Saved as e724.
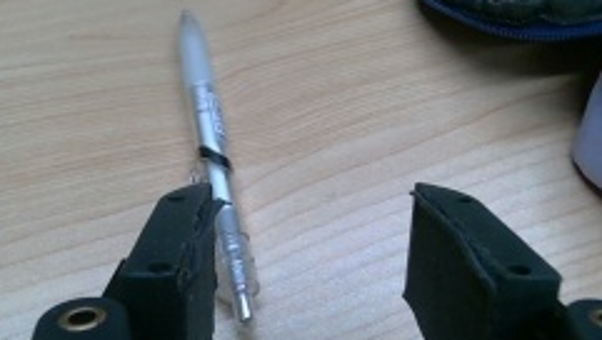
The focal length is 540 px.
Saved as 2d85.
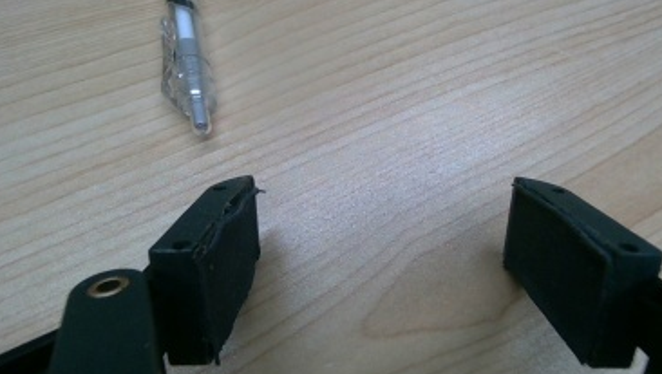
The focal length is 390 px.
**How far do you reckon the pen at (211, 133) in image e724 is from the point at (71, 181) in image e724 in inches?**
2.0

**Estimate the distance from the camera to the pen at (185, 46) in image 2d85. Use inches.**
5.3

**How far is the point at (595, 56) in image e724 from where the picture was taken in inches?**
9.9

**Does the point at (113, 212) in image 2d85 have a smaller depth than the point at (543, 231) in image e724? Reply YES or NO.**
YES

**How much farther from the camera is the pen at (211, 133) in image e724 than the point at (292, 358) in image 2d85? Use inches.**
3.6

